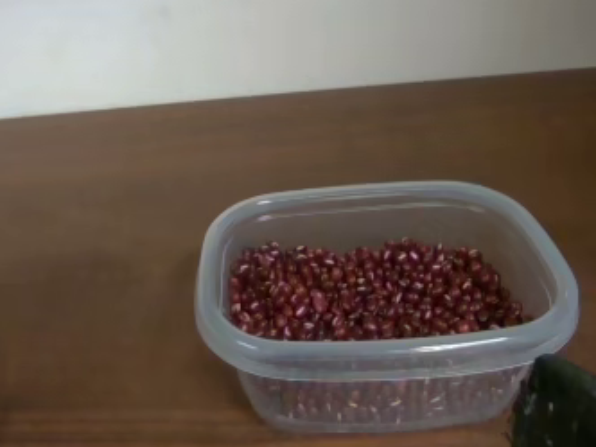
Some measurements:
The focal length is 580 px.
[request] In this image, is the container seen at (381,385) narrower than 3 inches?
[reply] no
